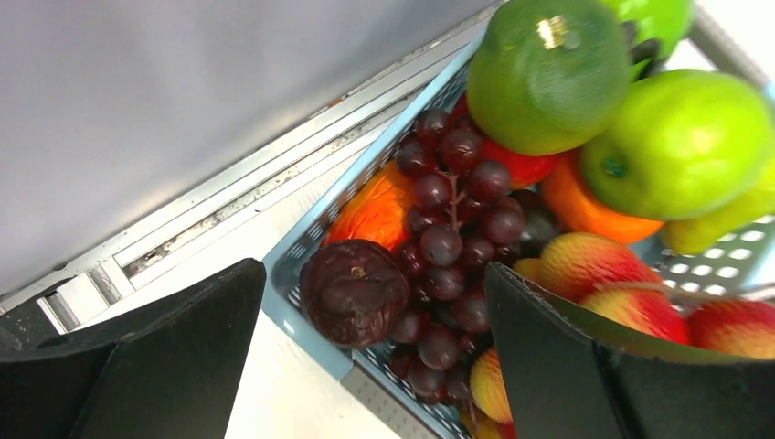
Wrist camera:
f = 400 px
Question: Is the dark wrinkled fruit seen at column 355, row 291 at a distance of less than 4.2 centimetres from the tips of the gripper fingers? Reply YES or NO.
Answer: YES.

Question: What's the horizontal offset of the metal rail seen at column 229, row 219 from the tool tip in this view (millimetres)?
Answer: Left by 107 millimetres.

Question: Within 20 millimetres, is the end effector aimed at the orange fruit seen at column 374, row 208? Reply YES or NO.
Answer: NO.

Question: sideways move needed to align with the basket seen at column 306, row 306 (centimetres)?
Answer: Left by 3.1 centimetres.

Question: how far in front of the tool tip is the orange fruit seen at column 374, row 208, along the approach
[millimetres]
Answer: 64 millimetres.

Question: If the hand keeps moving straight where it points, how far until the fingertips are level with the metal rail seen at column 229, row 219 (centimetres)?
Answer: 9.8 centimetres.

